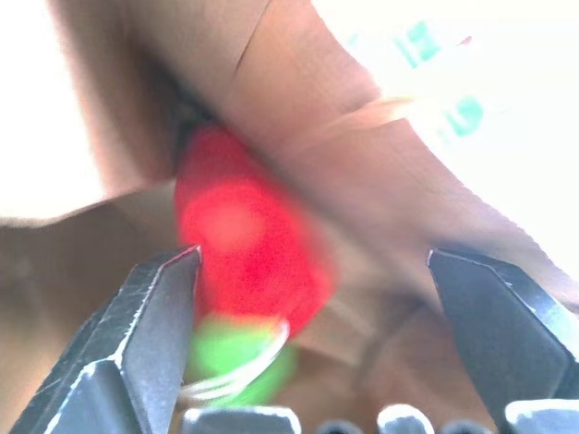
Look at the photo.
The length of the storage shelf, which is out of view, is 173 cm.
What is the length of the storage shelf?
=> The storage shelf is 173 cm long.
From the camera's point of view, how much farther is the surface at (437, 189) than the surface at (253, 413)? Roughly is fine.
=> Approximately 24 millimetres
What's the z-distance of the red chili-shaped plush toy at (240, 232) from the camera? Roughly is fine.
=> Approximately 102 millimetres
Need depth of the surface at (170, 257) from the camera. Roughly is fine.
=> Approximately 87 millimetres
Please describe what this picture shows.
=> A blurry close-up shows a soft-looking red object with a green end between two dark gripper fingers, surrounded by brown surfaces that resemble paper or cardboard.
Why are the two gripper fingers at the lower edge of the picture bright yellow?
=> The gripper fingers are not bright yellow; they are dark grey.
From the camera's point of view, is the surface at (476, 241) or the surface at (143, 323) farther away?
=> The surface at (476, 241)
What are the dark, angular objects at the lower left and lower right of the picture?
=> The gripper's fingers
